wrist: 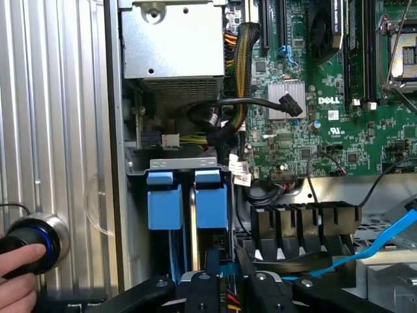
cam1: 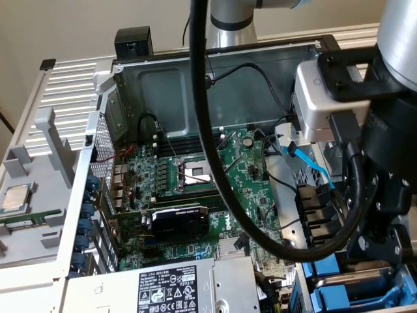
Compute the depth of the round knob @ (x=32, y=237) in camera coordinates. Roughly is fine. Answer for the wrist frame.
about 29cm
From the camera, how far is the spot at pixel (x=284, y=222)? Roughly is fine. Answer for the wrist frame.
about 24cm
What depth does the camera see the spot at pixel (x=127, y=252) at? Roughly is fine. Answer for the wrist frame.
about 16cm
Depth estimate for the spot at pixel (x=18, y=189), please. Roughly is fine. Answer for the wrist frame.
about 33cm
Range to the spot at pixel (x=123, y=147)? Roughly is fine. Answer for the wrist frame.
about 16cm
